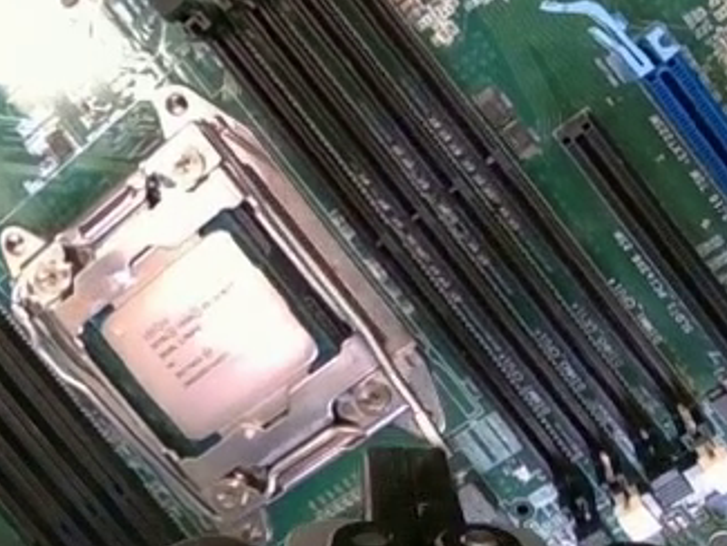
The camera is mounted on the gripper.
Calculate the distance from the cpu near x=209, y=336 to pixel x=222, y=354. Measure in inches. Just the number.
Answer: 0.2
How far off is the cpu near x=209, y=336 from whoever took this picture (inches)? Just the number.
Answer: 8.2
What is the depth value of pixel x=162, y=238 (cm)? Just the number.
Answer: 20.5
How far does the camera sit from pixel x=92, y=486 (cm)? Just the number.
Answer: 23.0
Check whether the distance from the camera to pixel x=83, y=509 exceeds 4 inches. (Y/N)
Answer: Y
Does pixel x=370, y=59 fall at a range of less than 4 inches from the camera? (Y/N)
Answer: N
